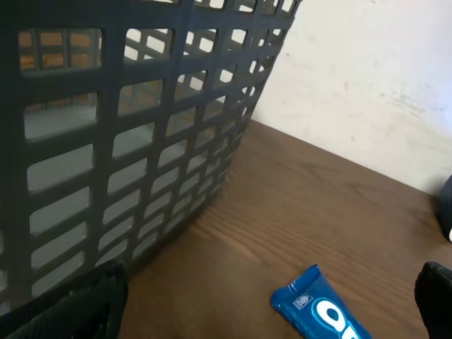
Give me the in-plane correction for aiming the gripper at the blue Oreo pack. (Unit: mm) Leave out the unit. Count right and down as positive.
(+35, +154)
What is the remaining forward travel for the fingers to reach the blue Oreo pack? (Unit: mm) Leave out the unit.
122
